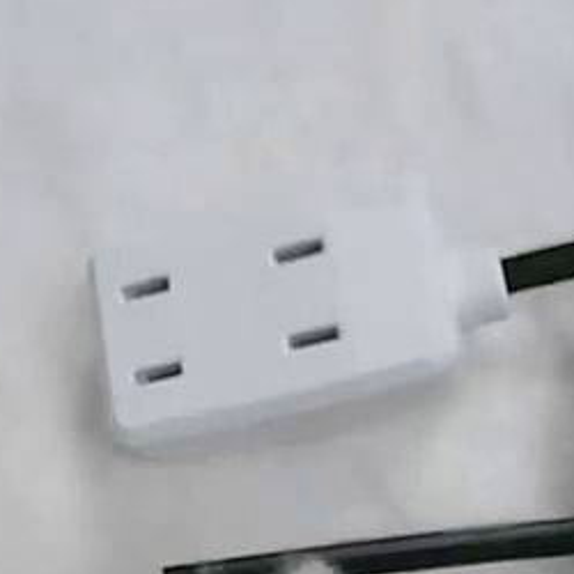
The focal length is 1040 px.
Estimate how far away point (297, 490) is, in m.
0.14
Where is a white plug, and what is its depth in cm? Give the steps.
Pixel: (228, 338)
Edges: (104, 353), (502, 279)
Size in the image = √((502 - 104)² + (353 - 279)²) = 405 px
Real size ≈ 5.2 cm
Depth = focal length · real size / size in the image = 1040 · 5.2 / 405 = 13.4 cm
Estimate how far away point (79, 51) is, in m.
0.15
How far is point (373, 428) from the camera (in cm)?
13.7
